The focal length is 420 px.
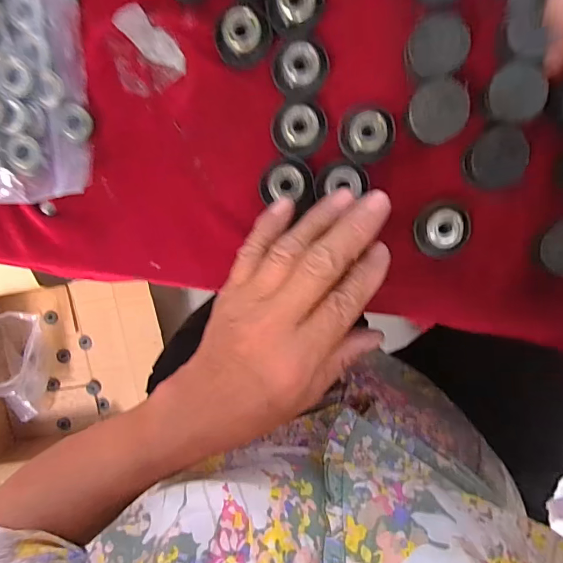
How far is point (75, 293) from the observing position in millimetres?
913

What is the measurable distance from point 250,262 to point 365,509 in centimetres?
15.3

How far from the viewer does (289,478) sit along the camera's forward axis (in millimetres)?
247

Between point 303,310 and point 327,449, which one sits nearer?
point 303,310

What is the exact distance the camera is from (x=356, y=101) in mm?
279

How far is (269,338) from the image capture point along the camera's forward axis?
219 millimetres

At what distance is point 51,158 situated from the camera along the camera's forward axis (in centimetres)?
25.2

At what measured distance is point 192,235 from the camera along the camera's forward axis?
272 mm

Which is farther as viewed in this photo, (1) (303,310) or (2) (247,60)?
(2) (247,60)

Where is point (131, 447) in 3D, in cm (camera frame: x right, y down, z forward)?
(-9.5, 10.6, 24.9)

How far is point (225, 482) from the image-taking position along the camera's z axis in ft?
0.796

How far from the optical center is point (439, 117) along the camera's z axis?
26.5 centimetres

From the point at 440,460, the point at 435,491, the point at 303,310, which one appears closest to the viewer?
the point at 303,310

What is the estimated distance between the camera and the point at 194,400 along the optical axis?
0.781 ft

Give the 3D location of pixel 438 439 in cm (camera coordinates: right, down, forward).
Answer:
(12.8, 13.1, 35.0)

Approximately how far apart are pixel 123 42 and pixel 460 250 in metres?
0.246

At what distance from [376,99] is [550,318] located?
191mm

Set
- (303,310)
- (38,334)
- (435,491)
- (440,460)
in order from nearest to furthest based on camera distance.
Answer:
1. (303,310)
2. (435,491)
3. (440,460)
4. (38,334)

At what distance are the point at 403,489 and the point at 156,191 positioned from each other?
24.0cm

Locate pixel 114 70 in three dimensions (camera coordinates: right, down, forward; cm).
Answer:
(-10.4, -12.8, 26.2)

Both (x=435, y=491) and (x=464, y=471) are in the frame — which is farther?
(x=464, y=471)

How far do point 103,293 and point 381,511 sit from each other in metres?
0.817
